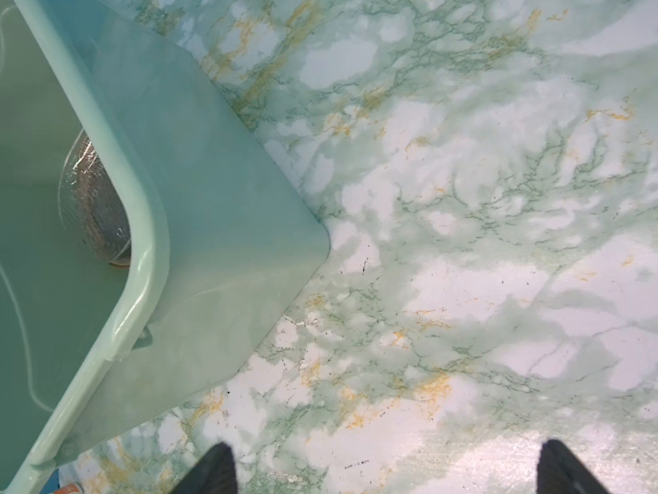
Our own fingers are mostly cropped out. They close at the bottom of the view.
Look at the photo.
To be in line with the bin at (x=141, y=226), the fingertips should slide 0.115 m to the left.
The bin lies ahead of the gripper tips, along the gripper axis, by 0.118 m.
